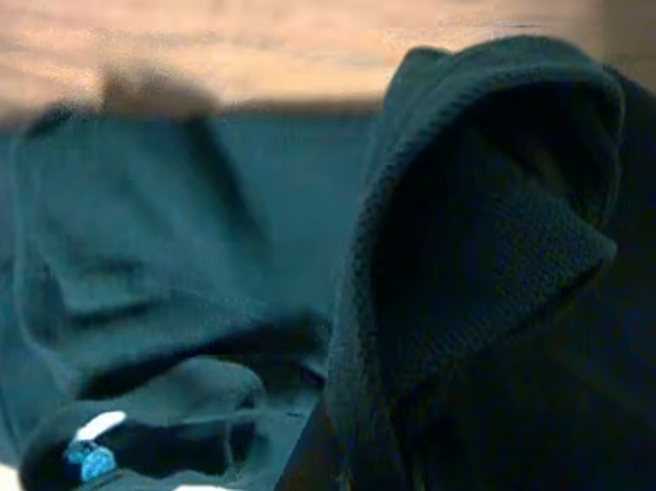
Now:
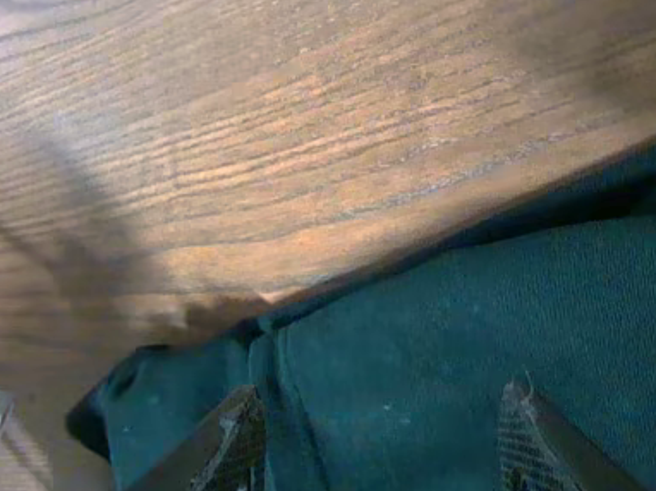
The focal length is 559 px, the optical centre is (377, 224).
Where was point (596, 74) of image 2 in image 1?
out of view
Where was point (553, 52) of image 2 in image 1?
out of view
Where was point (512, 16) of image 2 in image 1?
out of view
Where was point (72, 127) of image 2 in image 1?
out of view
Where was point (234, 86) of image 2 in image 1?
out of view
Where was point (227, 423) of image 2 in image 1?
on the gripper
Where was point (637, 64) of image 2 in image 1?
out of view
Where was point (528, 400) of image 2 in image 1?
on the gripper
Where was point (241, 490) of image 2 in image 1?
on the gripper
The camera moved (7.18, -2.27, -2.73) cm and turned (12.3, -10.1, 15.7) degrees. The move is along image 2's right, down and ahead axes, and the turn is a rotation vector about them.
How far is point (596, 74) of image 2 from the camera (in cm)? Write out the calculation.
Match in image 1: out of view, so can't triangulate
Depth by eye ≈ 22.3 cm
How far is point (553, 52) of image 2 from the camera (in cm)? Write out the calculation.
Match in image 1: out of view, so can't triangulate
Depth by eye ≈ 23.0 cm
